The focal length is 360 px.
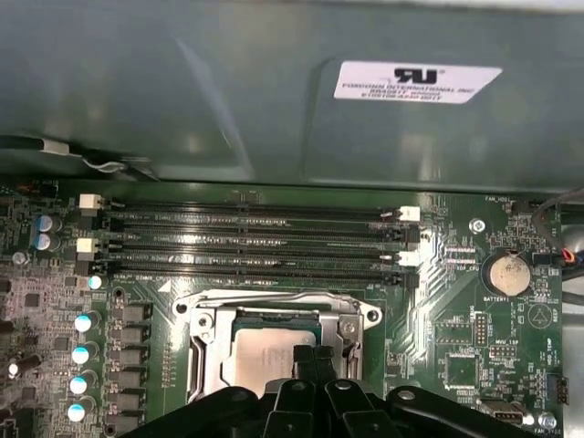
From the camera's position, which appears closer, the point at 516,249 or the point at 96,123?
the point at 96,123

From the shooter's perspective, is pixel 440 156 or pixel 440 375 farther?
pixel 440 375

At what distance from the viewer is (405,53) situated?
63 mm

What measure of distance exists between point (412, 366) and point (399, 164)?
10.2 cm

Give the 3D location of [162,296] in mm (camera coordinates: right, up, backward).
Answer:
(-63, -36, -178)

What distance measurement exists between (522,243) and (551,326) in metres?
0.044

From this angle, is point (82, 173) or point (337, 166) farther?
point (82, 173)

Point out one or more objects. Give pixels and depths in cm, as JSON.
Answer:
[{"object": "silver cpu cover", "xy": [205, 342], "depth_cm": 17.5}, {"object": "coin battery", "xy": [506, 275], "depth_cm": 17.5}, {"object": "thin metal lever bar", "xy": [275, 296], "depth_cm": 17.6}]

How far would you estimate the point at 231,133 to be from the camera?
114mm

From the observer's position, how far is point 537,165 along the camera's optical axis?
136 millimetres

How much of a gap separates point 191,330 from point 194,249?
39 mm

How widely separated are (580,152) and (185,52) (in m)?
0.126

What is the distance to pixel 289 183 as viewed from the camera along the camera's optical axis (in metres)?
0.183

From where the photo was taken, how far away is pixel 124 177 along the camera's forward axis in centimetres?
18.0

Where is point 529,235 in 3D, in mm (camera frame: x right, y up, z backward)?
(122, -6, -182)

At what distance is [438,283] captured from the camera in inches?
7.10

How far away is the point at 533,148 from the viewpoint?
0.114 m

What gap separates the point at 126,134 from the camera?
128 millimetres
